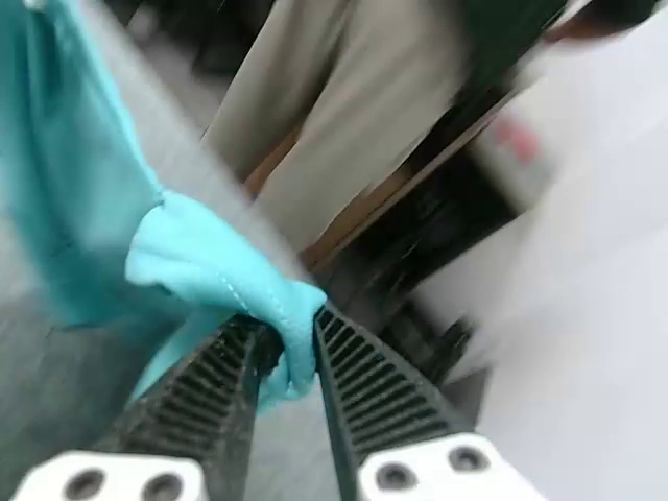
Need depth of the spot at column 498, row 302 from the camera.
The depth is 122.3 cm.
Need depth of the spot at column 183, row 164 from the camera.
The depth is 60.8 cm.
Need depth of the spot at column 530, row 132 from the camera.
The depth is 137.0 cm.
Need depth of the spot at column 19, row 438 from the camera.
The depth is 34.7 cm.
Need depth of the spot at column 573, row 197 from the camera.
The depth is 119.3 cm.
